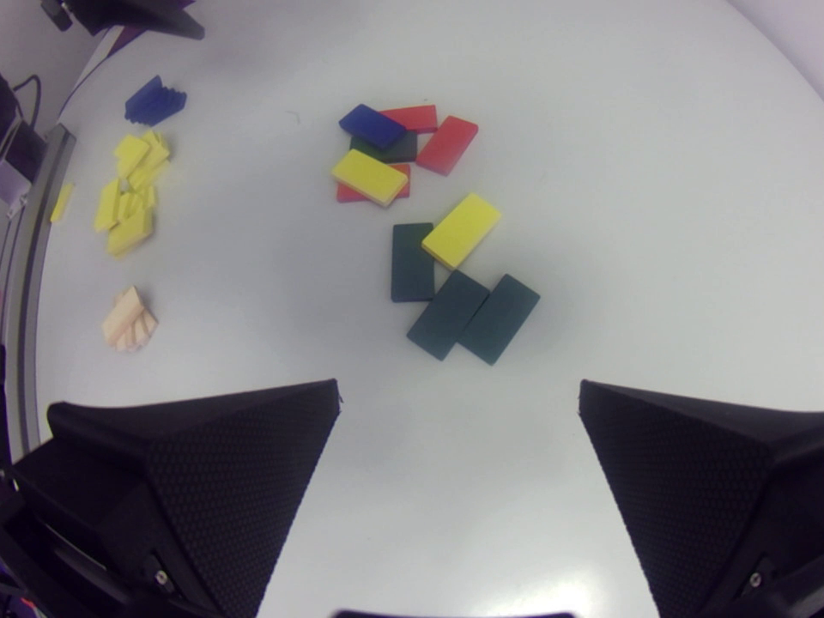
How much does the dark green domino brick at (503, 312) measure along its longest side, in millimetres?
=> 41 millimetres or so.
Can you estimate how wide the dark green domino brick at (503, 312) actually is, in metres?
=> Something like 0.021 metres.
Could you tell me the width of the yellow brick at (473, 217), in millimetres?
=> 22 millimetres, roughly.
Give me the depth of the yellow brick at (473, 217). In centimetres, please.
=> 20.5 centimetres.
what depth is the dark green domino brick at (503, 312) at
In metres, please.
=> It's about 0.189 metres away.
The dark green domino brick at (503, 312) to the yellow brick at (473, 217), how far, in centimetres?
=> Around 5.3 centimetres, point to point.
